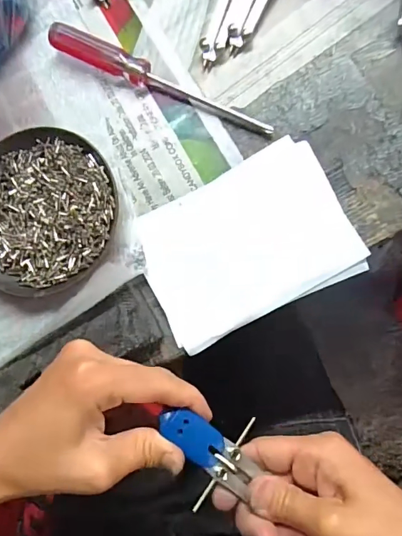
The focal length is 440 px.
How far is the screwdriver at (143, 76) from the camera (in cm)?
31.0
